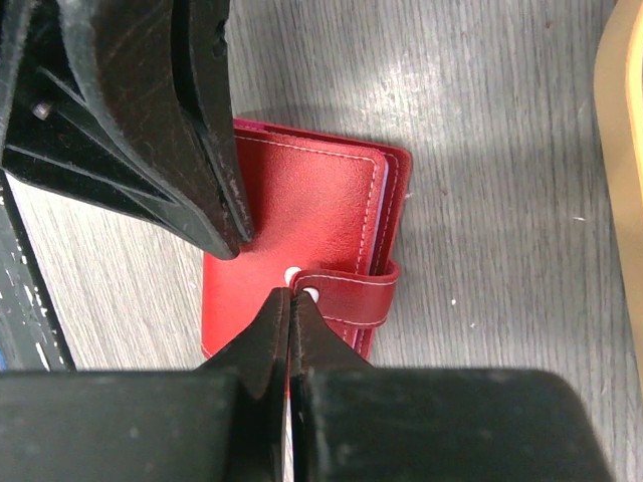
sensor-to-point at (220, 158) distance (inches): 4.8
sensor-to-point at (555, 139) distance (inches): 5.6
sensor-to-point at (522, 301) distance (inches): 6.3
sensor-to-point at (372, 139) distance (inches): 6.3
